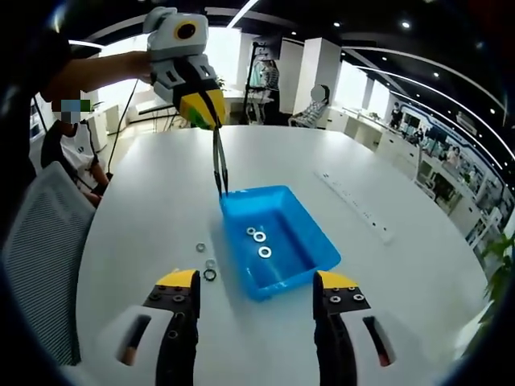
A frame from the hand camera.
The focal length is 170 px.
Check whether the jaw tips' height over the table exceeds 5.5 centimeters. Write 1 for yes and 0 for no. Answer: 1
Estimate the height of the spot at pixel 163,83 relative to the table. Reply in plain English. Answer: Its height is 21.7 centimeters.
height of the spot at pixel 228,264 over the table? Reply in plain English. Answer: Its height is 0.0 centimeters.
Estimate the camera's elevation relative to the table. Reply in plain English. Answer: It's 21.6 centimeters up.
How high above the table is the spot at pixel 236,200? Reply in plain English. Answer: Its height is 3.8 centimeters.
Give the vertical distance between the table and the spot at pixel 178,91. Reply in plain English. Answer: Its height is 20.6 centimeters.
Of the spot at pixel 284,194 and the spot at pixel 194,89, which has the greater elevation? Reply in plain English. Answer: It's the spot at pixel 194,89.
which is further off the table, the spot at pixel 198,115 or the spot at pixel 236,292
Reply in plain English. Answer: It's the spot at pixel 198,115.
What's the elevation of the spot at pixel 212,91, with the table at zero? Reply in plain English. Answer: Its height is 20.3 centimeters.
